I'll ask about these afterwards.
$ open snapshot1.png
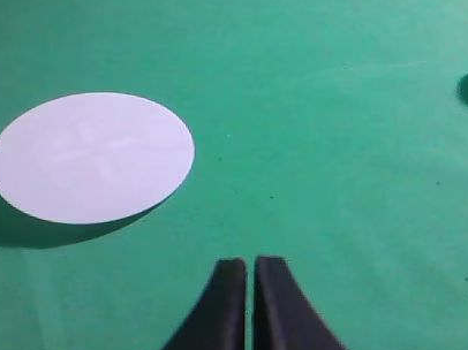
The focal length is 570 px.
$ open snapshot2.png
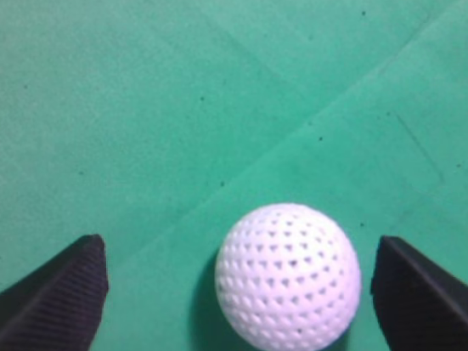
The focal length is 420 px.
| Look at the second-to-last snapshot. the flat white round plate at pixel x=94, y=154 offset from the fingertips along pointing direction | 22.0 cm |
